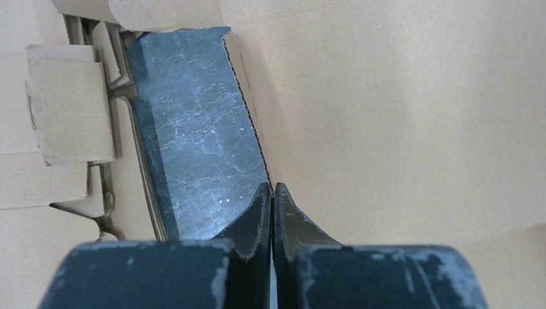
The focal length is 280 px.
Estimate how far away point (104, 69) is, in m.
0.255
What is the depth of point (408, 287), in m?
0.030
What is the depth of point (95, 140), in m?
0.235
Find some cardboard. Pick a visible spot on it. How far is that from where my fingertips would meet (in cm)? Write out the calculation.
Where the fingertips would meet: at (273, 190), depth ≈ 14.9 cm
Cardboard: at (69, 105), depth ≈ 22.7 cm
Forward = object depth − fingertip depth = 22.7 − 14.9 = 7.8 cm
Right of the fingertips ≈ -17.0 cm
Down from the fingertips ≈ -5.9 cm
Straight-line distance = √(forward² + right² + down²) = √(7.8² + (-17.0)² + (-5.9)²) = 19.6 cm
